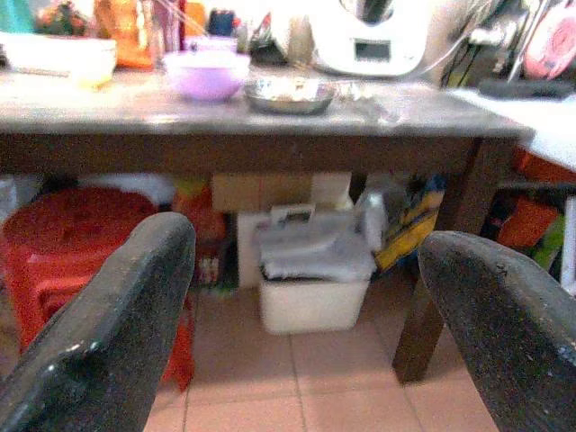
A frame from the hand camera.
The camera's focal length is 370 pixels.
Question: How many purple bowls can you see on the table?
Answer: Just one.

Question: What's the z-distance of the white bin seen at (310,283) from the camera? Give it in centimetres. Roughly is fine. Format: JSON
Answer: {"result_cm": 106}

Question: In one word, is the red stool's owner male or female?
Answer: Unknown.

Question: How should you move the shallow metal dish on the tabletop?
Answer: Keep it level and grip it gently by the rim, so that whatever is in it doesn't spill.

